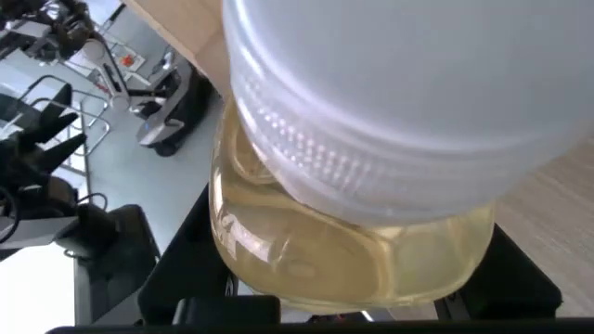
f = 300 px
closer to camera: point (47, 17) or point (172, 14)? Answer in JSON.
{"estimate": "point (172, 14)"}

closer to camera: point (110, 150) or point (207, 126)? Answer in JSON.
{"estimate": "point (207, 126)"}

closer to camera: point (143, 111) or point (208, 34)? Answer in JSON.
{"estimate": "point (208, 34)"}

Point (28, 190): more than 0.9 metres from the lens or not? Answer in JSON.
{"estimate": false}

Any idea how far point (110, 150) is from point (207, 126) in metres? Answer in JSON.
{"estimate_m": 1.23}

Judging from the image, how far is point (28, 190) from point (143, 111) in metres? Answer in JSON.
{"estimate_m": 1.88}

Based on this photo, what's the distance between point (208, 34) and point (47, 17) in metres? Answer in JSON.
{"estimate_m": 0.99}

